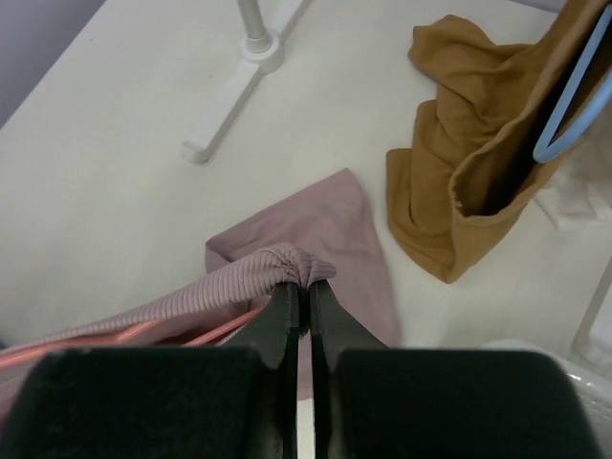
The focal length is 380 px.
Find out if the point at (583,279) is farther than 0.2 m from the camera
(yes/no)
Yes.

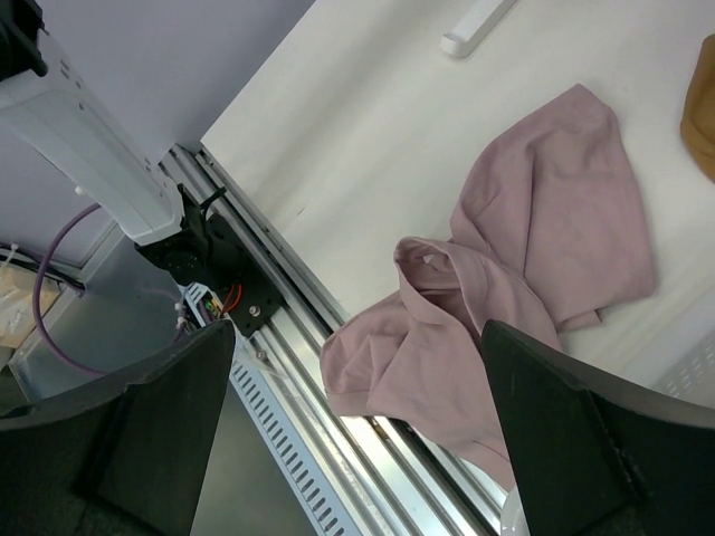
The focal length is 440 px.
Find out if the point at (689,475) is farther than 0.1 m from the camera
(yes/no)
No.

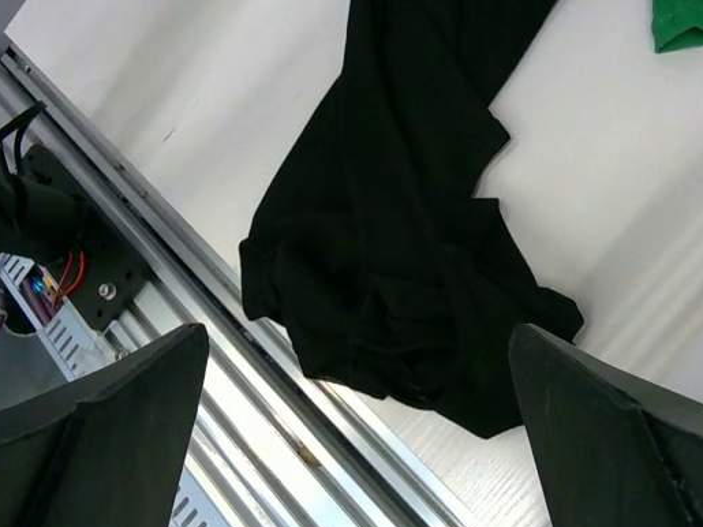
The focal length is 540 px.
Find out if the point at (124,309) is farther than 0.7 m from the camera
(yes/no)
No.

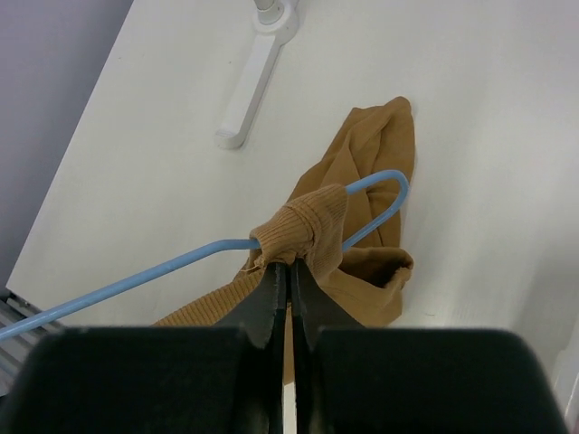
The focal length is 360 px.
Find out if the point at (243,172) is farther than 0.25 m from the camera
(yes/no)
Yes.

